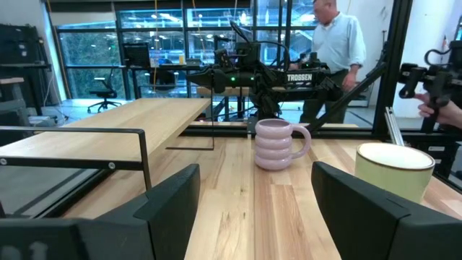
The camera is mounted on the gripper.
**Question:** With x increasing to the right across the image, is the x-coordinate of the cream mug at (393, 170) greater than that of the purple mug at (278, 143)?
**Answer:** yes

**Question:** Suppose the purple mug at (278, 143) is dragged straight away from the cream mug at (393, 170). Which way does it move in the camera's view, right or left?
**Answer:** left

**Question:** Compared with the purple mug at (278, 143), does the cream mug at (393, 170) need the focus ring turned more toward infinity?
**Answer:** no

